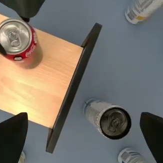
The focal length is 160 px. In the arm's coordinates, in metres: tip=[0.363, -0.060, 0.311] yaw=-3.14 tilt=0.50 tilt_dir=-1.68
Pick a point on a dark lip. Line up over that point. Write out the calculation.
Dark lip: pixel (70, 85)
Going straight down, the gripper lands at: (66, 116)
Offset right in the image ~ -0.001 m
Offset up in the image ~ 0.045 m
Image right, in the arm's axes = (cos(yaw), sin(yaw)) = (cos(-3.14), sin(-3.14)) = (-1.000, -0.002)
Image up, in the arm's axes = (-sin(yaw), cos(yaw)) = (0.002, -1.000)
Move = offset right * image right + offset up * image up = -0.001 * (-1.000, -0.002) + 0.045 * (0.002, -1.000) = (0.001, -0.045) m
New position = tip + move = (0.363, -0.060) + (0.001, -0.045) = (0.364, -0.105) m
Length of the move = sqrt(0.001**2 + (-0.045)**2) = 0.045 m
Already lined up (within 0.02 m)? 0.045 >= 0.02, so no
